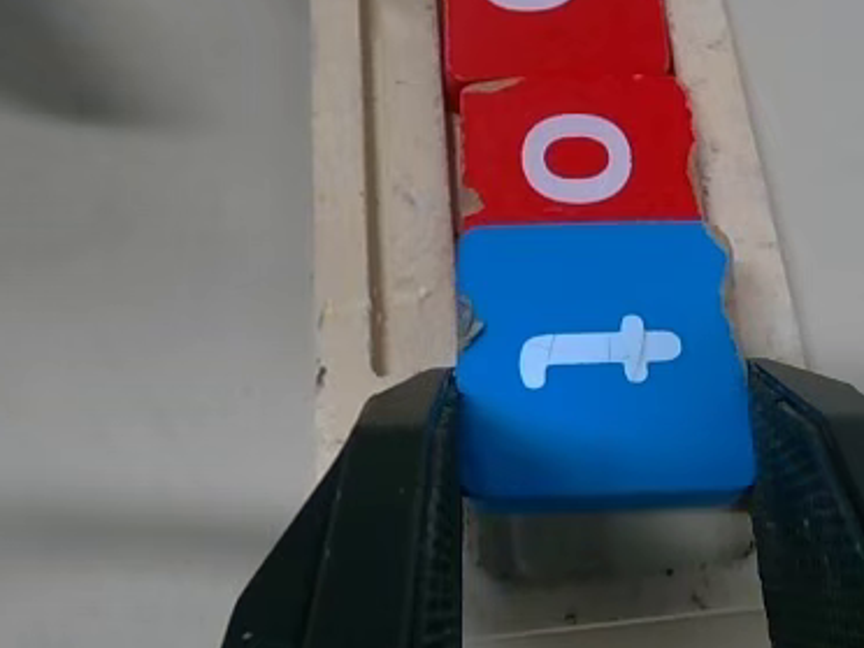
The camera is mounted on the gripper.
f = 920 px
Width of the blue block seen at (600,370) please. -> 0.029 m
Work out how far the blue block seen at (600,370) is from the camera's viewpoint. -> 0.094 m
